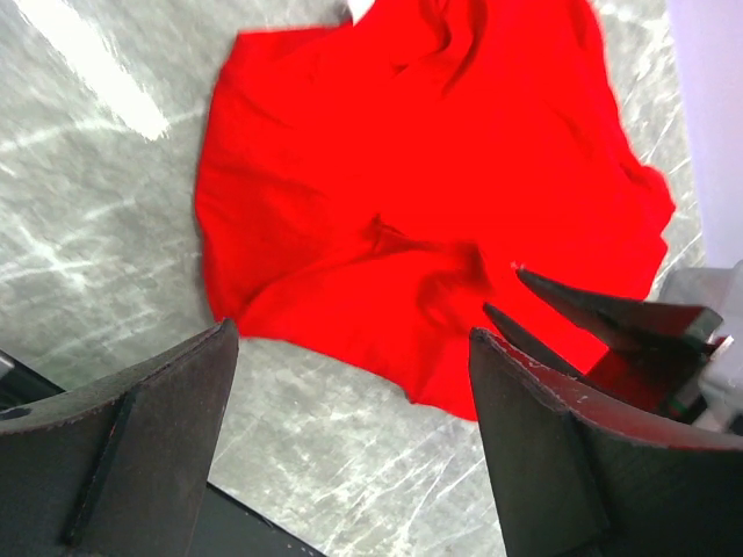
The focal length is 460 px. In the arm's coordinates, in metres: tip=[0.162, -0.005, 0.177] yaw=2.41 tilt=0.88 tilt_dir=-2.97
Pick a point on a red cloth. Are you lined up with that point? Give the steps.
Red cloth: pixel (396, 157)
Spot straight below the gripper: (197, 256)
Error right in the picture: about 0.150 m
Error up in the picture: about 0.063 m
Picture right, in the arm's axes = (cos(yaw), sin(yaw)) = (cos(2.41), sin(2.41)) = (-0.744, 0.668)
Picture up, in the arm's axes = (-sin(yaw), cos(yaw)) = (-0.668, -0.744)
Move = error right * picture right + error up * picture up = 0.150 * (-0.744, 0.668) + 0.063 * (-0.668, -0.744) = (-0.154, 0.053) m
Goal = tip + move = (0.162, -0.005) + (-0.154, 0.053) = (0.008, 0.048) m
Length of the move = sqrt((-0.154)^2 + 0.053^2) = 0.163 m
Lined up (within 0.02 m)? 0.163 >= 0.02, so no
